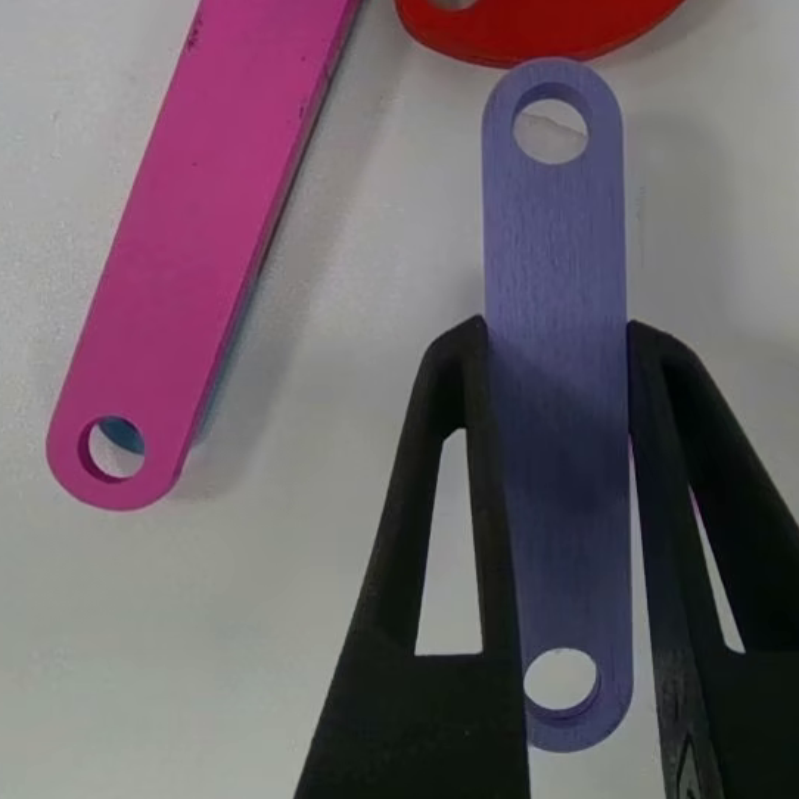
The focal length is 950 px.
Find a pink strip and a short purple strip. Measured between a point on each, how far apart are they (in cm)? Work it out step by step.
Pink strip: pixel (217, 190), depth ≈ 13.7 cm
Short purple strip: pixel (552, 221), depth ≈ 12.0 cm
Gap in the image plane ≈ 4.8 cm
Depth gap = 13.7 - 12.0 = 1.7 cm
Distance = √(gap in the image plane² + depth gap²) = √(4.8² + 1.7²) = 5.1 cm
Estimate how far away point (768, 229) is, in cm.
14.9
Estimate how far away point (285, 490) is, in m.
0.15
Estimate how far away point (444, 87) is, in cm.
14.6
